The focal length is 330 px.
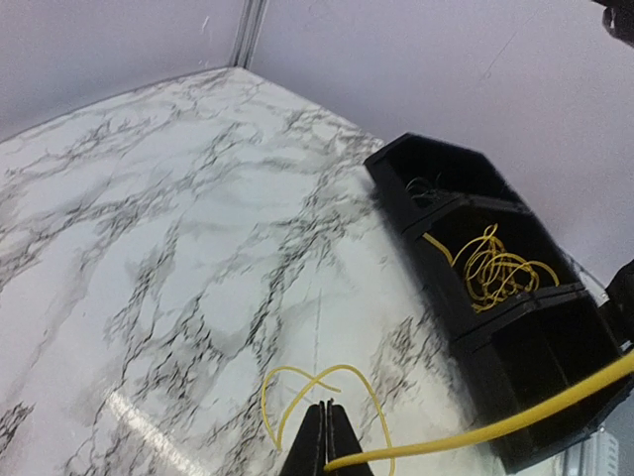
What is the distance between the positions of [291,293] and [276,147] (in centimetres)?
22.0

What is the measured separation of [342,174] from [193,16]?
388 mm

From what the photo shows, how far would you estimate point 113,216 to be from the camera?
10.25 inches

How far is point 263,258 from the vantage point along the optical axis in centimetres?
28.6

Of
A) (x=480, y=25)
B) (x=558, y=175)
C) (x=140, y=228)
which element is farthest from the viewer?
(x=558, y=175)

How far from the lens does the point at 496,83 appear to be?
43.3cm

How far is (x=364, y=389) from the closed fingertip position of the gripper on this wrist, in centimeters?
15.0

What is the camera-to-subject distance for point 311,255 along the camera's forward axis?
30.5cm

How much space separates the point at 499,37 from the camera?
39.2cm

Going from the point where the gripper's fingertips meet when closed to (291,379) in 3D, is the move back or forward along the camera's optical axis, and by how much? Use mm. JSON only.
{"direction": "forward", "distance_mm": 127}

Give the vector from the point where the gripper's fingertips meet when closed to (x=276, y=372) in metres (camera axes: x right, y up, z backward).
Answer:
(-0.033, -0.035, -0.127)

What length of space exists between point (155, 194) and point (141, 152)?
0.078 meters

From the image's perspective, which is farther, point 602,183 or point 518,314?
point 602,183

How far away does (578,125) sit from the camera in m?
0.393

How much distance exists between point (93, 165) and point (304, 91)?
43.0cm

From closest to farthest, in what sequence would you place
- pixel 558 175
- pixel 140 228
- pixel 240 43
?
pixel 140 228
pixel 558 175
pixel 240 43

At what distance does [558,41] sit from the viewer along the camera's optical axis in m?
0.347

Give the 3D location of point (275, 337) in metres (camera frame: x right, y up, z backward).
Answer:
(-0.035, -0.068, -0.238)

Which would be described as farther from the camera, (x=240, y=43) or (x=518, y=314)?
(x=240, y=43)

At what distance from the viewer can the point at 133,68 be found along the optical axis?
0.420 meters

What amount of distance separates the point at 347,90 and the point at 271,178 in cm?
30.2

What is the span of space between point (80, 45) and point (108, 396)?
0.438 metres

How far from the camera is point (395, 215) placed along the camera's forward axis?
341 millimetres

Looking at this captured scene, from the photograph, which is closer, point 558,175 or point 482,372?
point 482,372

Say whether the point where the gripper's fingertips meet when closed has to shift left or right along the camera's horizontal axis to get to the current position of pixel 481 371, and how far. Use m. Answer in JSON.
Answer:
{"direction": "right", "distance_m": 0.123}

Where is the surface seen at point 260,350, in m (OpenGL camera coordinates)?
(-0.045, -0.075, -0.228)

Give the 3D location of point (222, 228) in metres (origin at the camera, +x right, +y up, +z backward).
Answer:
(-0.091, 0.015, -0.293)
